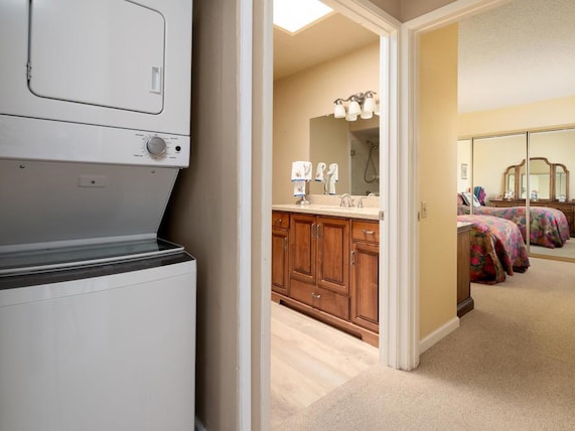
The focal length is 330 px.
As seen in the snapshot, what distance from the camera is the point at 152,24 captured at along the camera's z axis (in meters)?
1.05

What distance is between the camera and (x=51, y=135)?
0.88 m

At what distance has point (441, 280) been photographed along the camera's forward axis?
2321 millimetres

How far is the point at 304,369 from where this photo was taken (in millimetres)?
1972

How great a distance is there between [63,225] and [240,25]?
87cm

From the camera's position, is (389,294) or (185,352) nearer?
(185,352)

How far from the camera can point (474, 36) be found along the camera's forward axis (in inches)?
129

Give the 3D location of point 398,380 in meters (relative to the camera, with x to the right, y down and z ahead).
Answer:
(0.62, 0.93, 1.86)

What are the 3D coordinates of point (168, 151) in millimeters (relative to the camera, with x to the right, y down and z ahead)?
(-388, -209, 1082)

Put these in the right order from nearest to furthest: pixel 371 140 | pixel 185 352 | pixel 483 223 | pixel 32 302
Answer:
pixel 32 302 < pixel 185 352 < pixel 371 140 < pixel 483 223

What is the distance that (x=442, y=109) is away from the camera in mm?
2270

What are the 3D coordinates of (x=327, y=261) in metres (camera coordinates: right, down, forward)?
(0.31, 0.35, 2.52)

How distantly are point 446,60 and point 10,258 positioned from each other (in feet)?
8.67

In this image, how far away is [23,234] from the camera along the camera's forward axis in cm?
107

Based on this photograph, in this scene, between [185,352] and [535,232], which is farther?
[535,232]

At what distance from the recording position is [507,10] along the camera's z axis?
279 cm

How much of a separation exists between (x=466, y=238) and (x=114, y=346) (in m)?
2.86

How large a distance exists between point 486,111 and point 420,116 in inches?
191

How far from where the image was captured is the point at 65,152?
91cm

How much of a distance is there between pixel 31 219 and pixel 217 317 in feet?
2.23

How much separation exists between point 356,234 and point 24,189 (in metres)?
1.83

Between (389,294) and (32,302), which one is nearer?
(32,302)

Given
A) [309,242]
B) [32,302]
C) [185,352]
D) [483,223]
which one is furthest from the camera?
[483,223]
